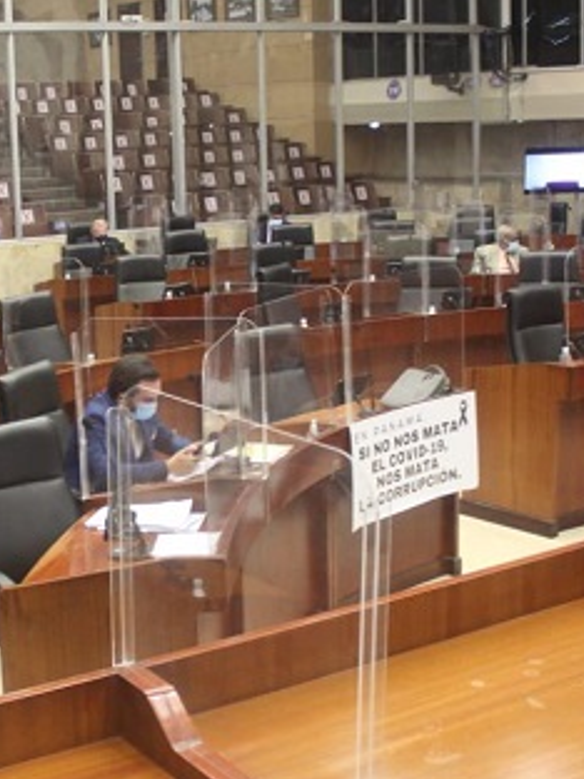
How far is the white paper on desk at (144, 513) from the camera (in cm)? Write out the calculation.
Edges: (83, 524), (202, 513)
Actual span ~ 32.0 cm
Apparent span = sqrt((202 - 83)**2 + (524 - 513)**2) = 120 px
Focal length ~ 1300 px
Distance = focal length * actual span / apparent span = 1300 * 32.0 / 120 = 346.7 cm
